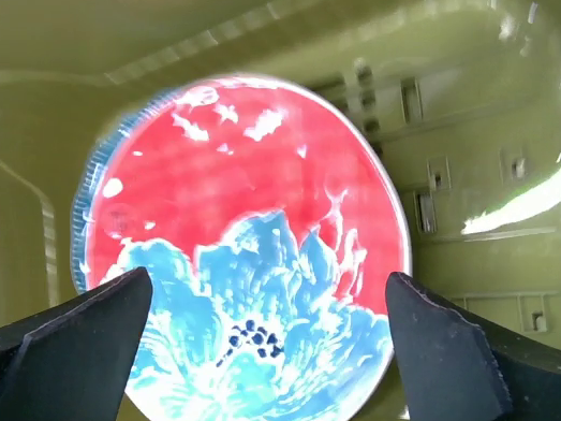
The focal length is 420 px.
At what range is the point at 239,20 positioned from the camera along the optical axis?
0.806 feet

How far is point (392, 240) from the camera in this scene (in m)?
0.191

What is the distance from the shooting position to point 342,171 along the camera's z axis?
210 mm

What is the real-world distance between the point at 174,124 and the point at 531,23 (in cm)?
19.6

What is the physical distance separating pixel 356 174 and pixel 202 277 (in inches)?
4.55

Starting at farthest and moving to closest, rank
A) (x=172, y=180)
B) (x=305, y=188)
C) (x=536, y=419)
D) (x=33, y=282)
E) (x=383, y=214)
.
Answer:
(x=33, y=282) → (x=172, y=180) → (x=305, y=188) → (x=383, y=214) → (x=536, y=419)

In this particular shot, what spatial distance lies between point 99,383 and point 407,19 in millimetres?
232

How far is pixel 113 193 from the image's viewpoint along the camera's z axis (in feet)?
0.889

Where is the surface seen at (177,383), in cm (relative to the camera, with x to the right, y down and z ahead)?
(-6.0, 10.0, 23.8)

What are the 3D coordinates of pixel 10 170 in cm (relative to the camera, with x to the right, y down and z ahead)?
(-19.6, -2.9, 30.6)

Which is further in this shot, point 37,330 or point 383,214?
point 383,214

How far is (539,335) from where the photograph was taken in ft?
0.654

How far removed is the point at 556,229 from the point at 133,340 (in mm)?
194

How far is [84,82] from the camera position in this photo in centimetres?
29.6

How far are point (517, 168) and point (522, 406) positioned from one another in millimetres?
174

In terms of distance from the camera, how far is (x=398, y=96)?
0.241 metres

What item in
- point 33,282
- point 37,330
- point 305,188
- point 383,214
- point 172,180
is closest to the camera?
point 37,330

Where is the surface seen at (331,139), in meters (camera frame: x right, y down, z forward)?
(0.025, -0.035, 0.209)

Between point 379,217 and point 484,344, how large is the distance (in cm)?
11.7

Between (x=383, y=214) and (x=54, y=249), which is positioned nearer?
(x=383, y=214)

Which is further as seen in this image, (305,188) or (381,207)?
(305,188)

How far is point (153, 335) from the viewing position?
0.819ft

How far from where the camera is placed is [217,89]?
0.783 ft
